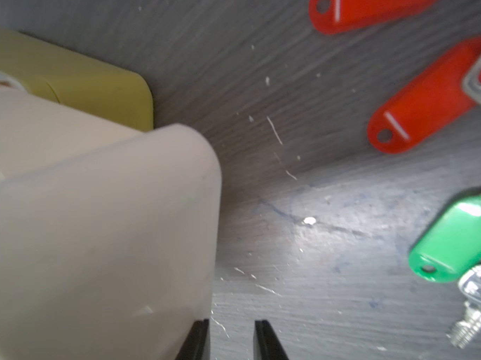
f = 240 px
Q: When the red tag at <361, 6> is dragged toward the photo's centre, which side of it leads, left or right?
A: left
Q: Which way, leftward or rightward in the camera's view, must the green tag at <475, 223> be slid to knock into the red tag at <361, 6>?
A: leftward
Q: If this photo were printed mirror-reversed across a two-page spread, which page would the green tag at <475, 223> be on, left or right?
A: left
